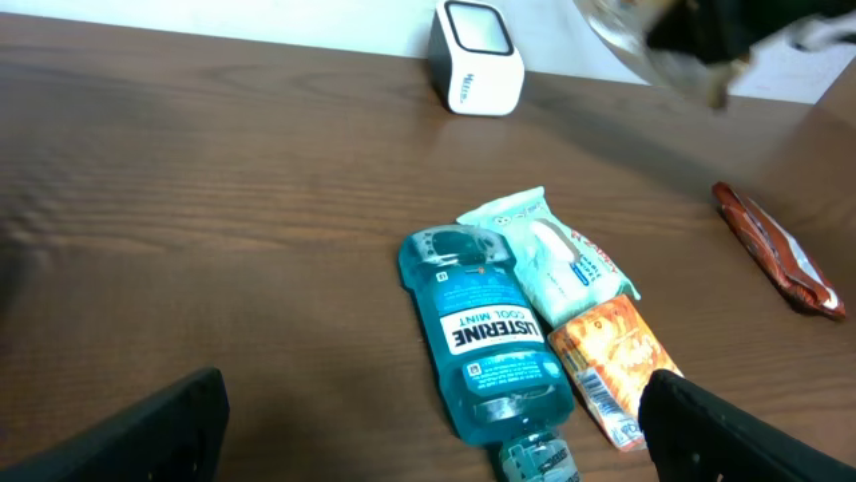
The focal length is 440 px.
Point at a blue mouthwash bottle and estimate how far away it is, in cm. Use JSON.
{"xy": [500, 376], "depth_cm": 21.3}
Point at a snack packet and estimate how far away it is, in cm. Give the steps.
Pixel: (607, 347)
Edge pixels: (584, 400), (661, 346)
Size in pixels = √((661 - 584)² + (400 - 346)²) = 94 px
Physical size ≈ 5.3 cm
Distance from the camera = focal length × physical size / size in pixels = 440 × 5.3 / 94 = 24.8 cm
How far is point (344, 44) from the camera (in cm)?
55.0
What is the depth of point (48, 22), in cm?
44.4
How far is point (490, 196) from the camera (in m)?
0.389
